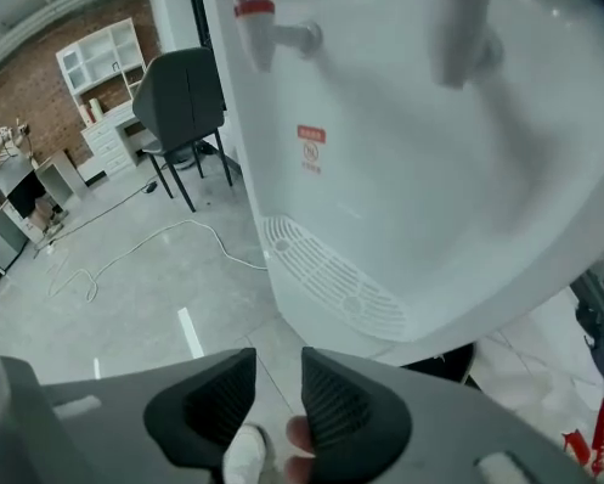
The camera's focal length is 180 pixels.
Does the gap between the lens and the spot at pixel (258, 220) exceed 100 mm? -> Yes.
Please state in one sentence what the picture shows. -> The picture shows a close view of a white water dispenser above a two-jawed gripper, with a room containing a chair and white furniture in the background.
The spot at pixel (223, 176) and the spot at pixel (156, 281): which one is nearer to the camera? -> The spot at pixel (156, 281).
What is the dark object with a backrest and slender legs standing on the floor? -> It is a chair.
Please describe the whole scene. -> A gripper with dark, ridged fingertips is held in front of a white water dispenser that has taps and a slotted drip tray. Behind it, a dark chair, a white desk with shelving and other furniture stand on a pale, glossy floor near a brick wall. A white cable runs loosely across the floor, and a white shoe is partly visible below the gripper.
For this image, determine the depth of the round drip grille @ (333, 281). -> Roughly 199 mm.
